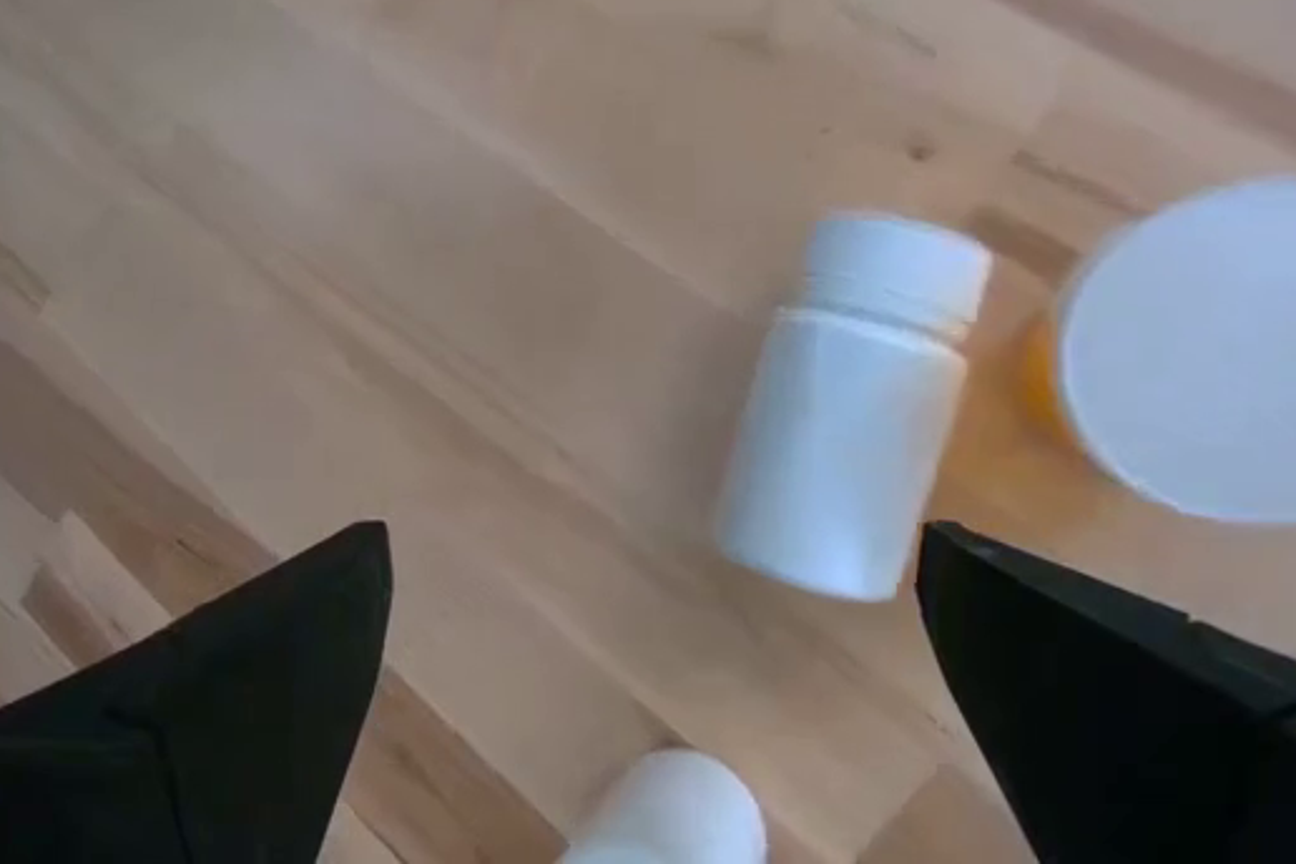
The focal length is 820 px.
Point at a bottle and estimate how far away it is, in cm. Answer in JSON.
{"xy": [862, 362], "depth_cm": 14.9}
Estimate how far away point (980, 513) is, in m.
0.18
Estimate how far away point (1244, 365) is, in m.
0.10
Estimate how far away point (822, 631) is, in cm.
18.8
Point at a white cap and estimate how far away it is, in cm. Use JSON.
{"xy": [1219, 310], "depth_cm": 10.5}
